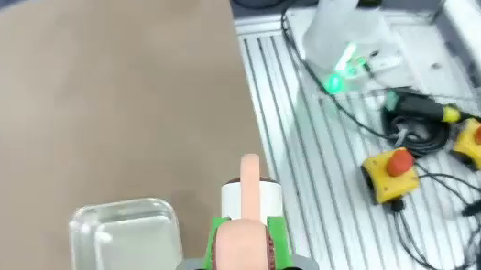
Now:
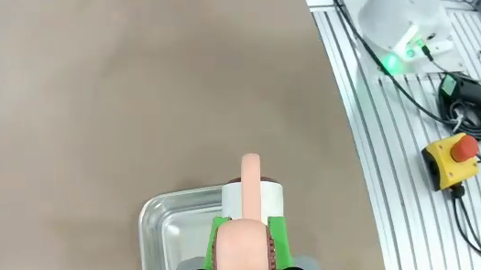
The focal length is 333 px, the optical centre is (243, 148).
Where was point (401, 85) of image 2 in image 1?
[342, 104]
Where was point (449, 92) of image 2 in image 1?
[390, 108]
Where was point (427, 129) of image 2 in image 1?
[368, 145]
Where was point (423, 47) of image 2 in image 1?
[364, 64]
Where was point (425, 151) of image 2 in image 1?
[362, 167]
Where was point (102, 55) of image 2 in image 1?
[56, 88]
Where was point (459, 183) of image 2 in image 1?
[397, 197]
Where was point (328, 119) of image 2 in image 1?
[243, 141]
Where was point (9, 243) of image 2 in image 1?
out of view
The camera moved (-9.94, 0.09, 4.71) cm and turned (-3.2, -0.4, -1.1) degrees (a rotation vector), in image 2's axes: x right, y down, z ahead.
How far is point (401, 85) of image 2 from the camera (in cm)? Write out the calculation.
Same point in image 1: (342, 104)
Lens distortion: too large to triangulate
Depth by eye ≈ 58.1 cm
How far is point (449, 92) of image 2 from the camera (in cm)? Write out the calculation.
Same point in image 1: (390, 108)
Lens distortion: too large to triangulate
Depth by eye ≈ 53.4 cm
